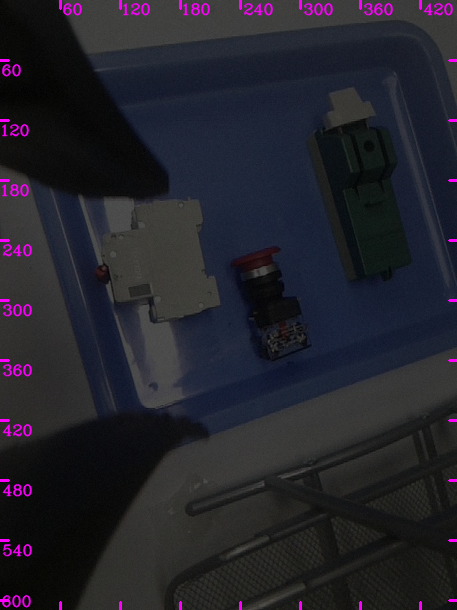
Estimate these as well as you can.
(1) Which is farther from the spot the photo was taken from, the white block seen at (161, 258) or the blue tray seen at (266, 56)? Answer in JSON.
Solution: {"answer": "blue tray"}
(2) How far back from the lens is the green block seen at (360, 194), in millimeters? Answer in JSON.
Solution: {"answer_mm": 350}
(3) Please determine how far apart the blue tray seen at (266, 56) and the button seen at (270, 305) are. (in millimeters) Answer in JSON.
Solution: {"answer_mm": 185}
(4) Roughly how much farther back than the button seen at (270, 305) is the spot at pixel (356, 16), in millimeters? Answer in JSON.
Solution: {"answer_mm": 76}
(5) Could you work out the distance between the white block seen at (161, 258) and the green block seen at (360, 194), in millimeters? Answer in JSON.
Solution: {"answer_mm": 157}
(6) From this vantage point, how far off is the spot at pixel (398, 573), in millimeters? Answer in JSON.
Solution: {"answer_mm": 357}
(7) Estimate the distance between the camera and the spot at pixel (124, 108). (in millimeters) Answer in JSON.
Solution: {"answer_mm": 338}
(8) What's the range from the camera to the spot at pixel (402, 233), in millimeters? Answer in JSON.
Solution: {"answer_mm": 360}
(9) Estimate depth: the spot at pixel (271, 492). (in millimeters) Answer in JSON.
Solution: {"answer_mm": 349}
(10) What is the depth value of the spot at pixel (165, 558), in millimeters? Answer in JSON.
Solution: {"answer_mm": 326}
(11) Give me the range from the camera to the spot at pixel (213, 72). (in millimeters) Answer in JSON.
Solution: {"answer_mm": 343}
